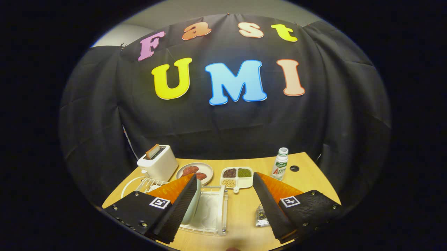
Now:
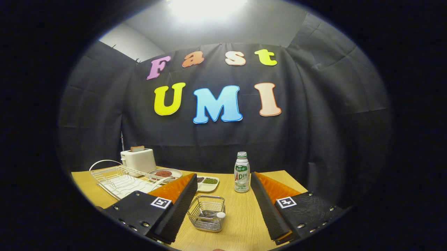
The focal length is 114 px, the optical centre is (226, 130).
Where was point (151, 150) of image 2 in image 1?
[168, 147]
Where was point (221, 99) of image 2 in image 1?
[241, 75]
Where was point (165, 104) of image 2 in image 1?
[170, 86]
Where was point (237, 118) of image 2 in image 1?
[262, 97]
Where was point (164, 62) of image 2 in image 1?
[157, 38]
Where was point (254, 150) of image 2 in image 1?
[277, 131]
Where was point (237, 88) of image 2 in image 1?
[259, 62]
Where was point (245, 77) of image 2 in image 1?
[265, 52]
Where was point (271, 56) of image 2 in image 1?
[290, 32]
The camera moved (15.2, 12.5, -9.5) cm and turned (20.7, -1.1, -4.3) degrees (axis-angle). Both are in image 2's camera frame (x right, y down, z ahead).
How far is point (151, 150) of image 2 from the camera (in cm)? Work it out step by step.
Same point in image 1: (168, 147)
Lens distortion: too large to triangulate
Depth ≈ 58.1 cm
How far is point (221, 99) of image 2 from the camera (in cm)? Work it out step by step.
Same point in image 1: (241, 75)
Lens distortion: too large to triangulate
Depth ≈ 77.5 cm
